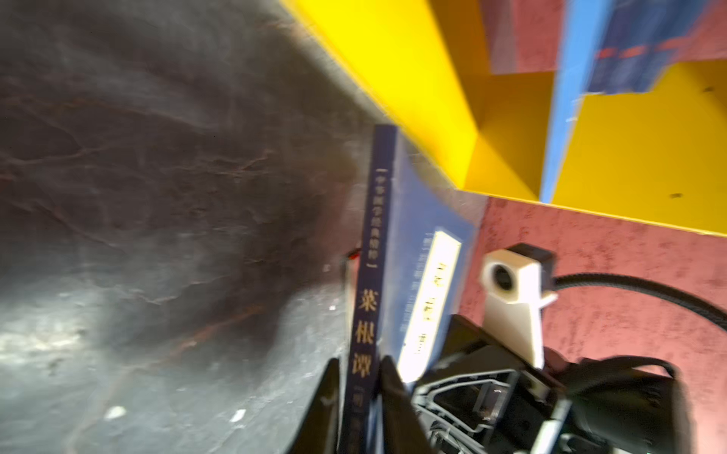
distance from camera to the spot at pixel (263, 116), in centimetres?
14.9 centimetres
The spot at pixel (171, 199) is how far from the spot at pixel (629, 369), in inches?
13.9 inches
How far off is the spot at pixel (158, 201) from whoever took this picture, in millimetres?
117 millimetres
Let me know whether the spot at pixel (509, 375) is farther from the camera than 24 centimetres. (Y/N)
N
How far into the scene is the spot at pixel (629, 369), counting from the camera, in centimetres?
21.5 centimetres
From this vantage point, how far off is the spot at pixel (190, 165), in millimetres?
125 millimetres
